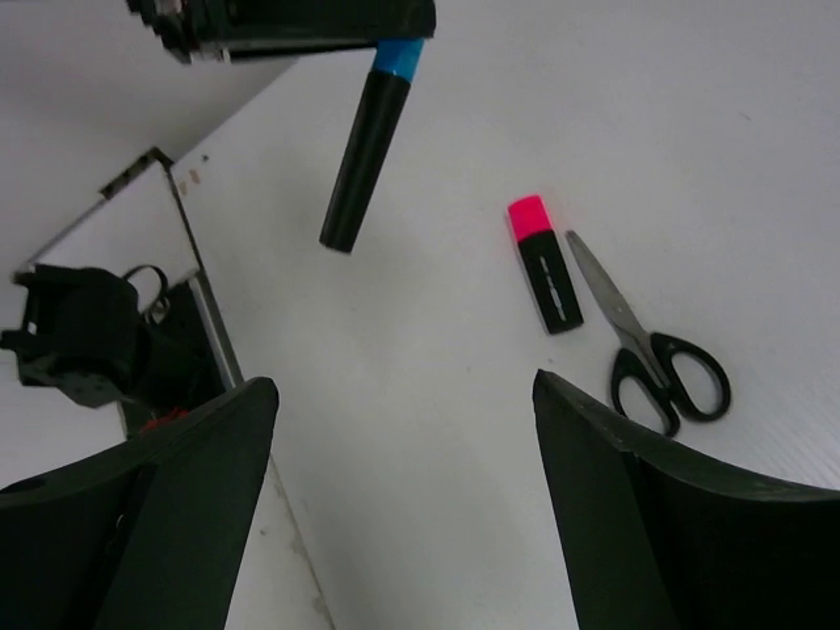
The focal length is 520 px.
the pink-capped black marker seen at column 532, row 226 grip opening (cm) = 2.5
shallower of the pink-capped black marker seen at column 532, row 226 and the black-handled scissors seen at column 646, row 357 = black-handled scissors
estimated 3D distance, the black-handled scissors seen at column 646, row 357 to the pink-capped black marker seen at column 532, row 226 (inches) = 4.6
